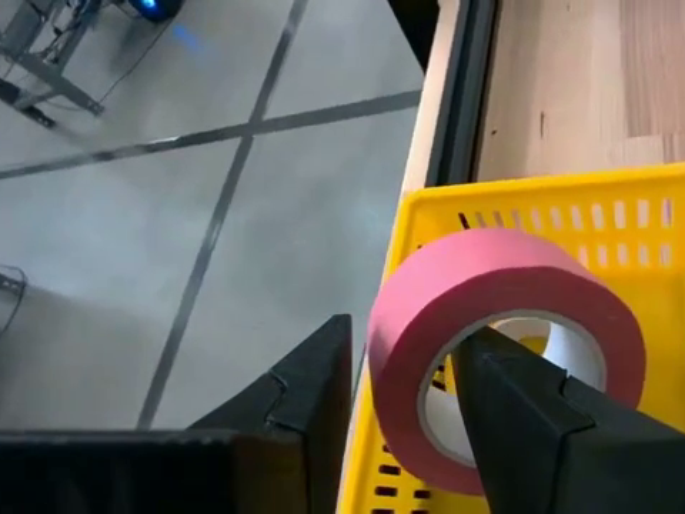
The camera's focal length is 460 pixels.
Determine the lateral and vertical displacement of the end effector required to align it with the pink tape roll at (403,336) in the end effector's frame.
Approximately 0.003 m to the left and 0.009 m up.
